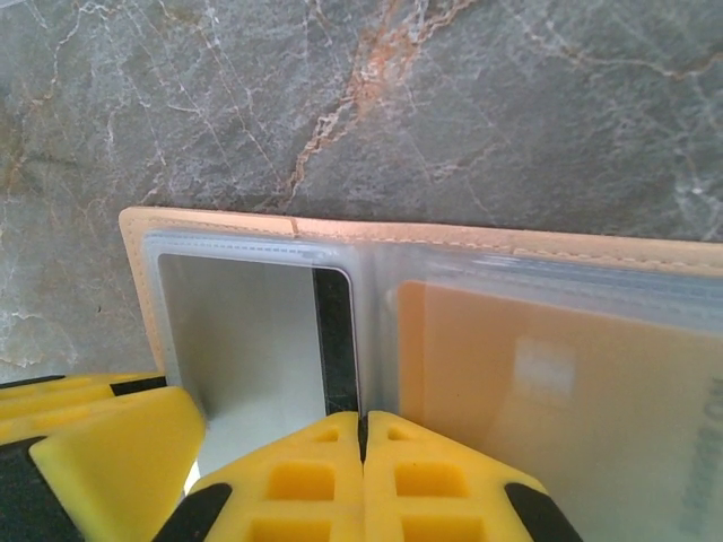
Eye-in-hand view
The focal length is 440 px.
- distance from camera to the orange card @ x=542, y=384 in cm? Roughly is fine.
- Approx. 8cm.
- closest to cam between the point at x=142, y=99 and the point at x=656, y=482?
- The point at x=656, y=482.
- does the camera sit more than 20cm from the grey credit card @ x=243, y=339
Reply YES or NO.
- NO.
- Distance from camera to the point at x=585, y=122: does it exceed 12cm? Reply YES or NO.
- NO.
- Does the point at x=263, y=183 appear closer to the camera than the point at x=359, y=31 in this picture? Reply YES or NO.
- NO.
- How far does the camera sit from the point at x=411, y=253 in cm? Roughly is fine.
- Approx. 8cm.
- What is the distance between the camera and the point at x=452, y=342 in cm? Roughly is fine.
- Approx. 8cm.
